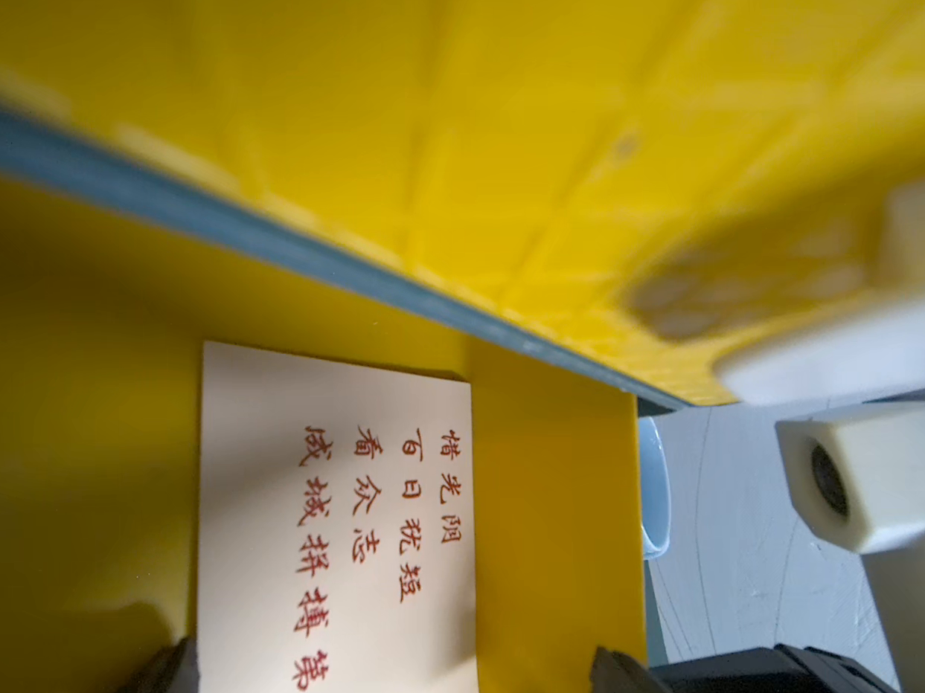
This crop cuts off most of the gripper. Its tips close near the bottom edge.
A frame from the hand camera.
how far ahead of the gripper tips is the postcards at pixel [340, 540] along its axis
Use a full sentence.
The fingertips would draw even with the postcards at pixel [340, 540] after a forward move of 3.4 centimeters.
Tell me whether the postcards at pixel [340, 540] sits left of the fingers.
Yes.
